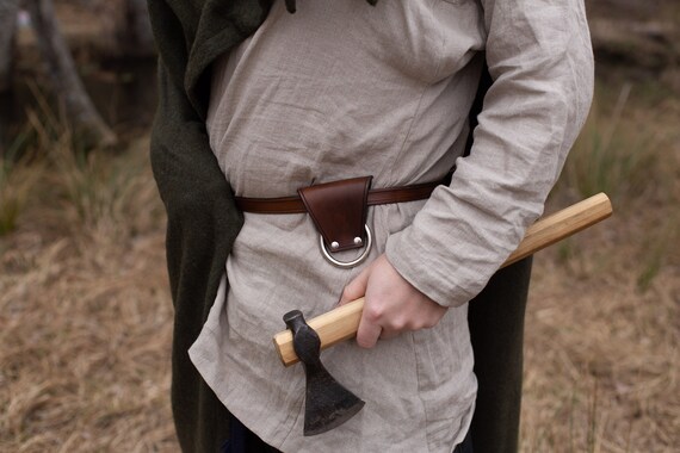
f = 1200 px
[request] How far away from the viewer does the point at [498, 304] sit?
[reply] 183 cm.
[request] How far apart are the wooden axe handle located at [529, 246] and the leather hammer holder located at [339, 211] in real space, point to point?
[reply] 26 cm.
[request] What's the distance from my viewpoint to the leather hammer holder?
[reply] 153 cm.
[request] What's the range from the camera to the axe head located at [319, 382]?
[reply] 153 cm.
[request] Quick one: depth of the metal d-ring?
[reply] 154 cm.
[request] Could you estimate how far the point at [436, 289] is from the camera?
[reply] 147 cm.
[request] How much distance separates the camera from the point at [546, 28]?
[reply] 143 cm.
